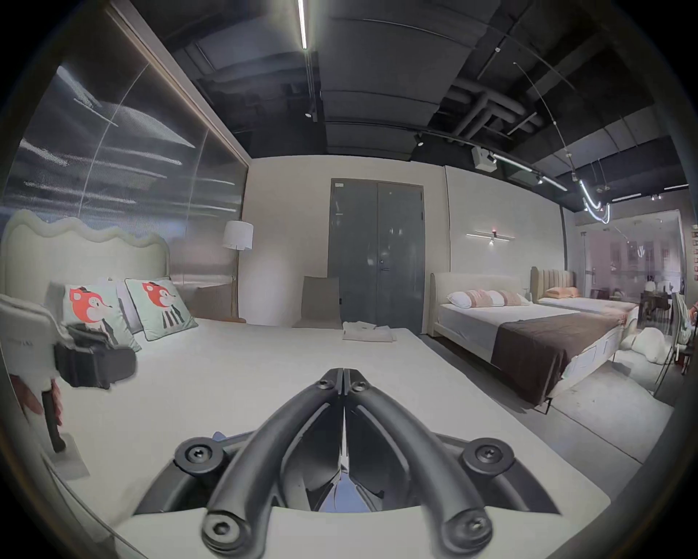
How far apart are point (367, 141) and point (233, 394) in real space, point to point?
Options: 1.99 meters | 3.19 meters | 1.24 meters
3.19 meters
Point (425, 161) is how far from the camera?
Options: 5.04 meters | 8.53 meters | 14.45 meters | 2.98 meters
2.98 meters
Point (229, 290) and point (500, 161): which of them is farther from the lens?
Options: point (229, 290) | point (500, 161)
point (500, 161)
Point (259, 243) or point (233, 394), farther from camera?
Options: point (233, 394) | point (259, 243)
point (259, 243)
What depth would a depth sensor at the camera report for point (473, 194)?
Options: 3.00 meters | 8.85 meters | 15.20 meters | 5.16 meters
3.00 meters
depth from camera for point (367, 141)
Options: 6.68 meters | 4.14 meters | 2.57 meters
2.57 meters
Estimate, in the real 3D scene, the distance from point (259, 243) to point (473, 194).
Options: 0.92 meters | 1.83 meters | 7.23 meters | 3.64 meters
3.64 meters
